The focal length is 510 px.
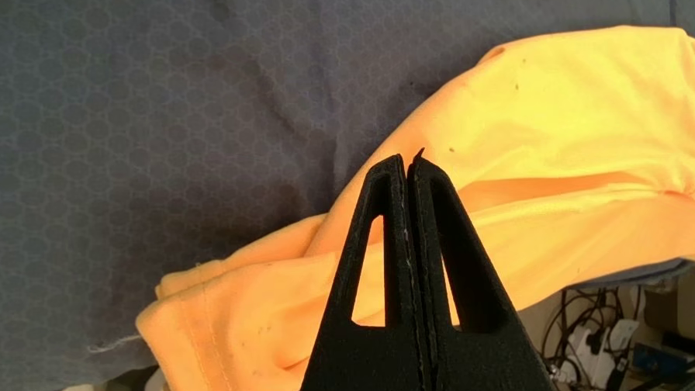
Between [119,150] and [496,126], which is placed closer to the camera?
[119,150]

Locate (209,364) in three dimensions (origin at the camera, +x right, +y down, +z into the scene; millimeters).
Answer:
(-44, 54, 161)

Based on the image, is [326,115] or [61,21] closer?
[61,21]

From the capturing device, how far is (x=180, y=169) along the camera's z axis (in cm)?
18.3

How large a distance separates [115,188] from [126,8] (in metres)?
0.060

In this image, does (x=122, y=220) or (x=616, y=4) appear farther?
(x=616, y=4)

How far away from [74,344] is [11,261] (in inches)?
1.73

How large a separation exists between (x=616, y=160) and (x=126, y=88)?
27.3cm

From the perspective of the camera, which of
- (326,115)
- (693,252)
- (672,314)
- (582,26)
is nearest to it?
(326,115)

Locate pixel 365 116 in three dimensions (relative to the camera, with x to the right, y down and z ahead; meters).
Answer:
(0.008, -0.035, 0.222)

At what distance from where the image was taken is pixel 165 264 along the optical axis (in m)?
0.192

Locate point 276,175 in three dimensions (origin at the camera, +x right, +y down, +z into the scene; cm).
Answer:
(-2.8, -0.8, 20.4)

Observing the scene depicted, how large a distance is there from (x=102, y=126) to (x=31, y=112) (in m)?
0.020

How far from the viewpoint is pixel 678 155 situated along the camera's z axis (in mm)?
340

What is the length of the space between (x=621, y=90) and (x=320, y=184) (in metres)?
0.219

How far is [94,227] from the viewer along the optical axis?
17.4 centimetres

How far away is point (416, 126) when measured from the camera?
0.222m

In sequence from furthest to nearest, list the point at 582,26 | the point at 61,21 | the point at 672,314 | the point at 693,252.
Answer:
the point at 672,314 > the point at 693,252 > the point at 582,26 > the point at 61,21

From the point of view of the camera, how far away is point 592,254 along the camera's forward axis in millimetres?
337

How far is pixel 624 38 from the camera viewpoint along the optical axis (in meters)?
0.314

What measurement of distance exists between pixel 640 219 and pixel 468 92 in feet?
0.641

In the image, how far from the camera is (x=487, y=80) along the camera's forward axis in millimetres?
245

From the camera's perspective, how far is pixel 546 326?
116.9 centimetres
